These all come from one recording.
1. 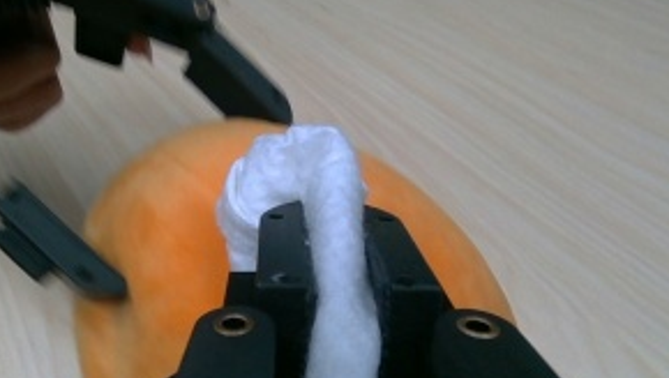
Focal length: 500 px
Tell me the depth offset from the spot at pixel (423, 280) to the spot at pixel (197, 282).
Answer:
The spot at pixel (197, 282) is 1.0 inches farther back.
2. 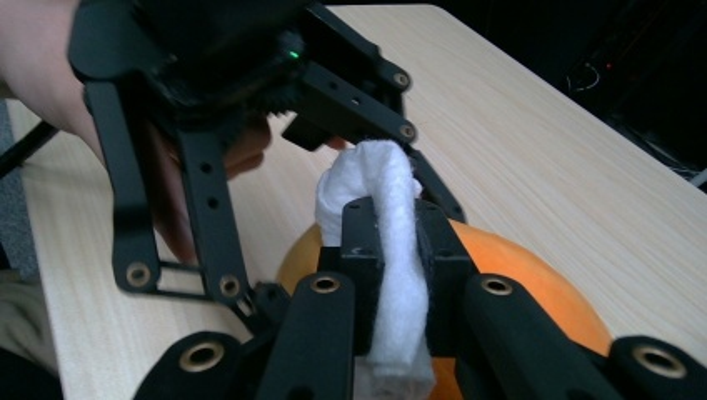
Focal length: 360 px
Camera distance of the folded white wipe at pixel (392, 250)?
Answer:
The folded white wipe at pixel (392, 250) sits about 3.2 inches away.
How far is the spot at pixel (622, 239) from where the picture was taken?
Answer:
Close to 13.1 inches.
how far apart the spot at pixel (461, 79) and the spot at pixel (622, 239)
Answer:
10.3 inches or so.
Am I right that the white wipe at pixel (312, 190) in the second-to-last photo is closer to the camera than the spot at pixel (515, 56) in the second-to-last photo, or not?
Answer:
Yes
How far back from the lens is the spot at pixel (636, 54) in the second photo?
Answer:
Roughly 53.5 inches.
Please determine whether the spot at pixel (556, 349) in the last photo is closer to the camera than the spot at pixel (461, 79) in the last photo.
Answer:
Yes
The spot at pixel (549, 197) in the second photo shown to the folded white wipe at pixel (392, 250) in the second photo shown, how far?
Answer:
Just about 12.6 inches.
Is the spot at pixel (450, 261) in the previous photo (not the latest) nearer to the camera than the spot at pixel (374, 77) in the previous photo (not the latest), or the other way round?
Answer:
Going with the spot at pixel (450, 261) in the previous photo (not the latest).
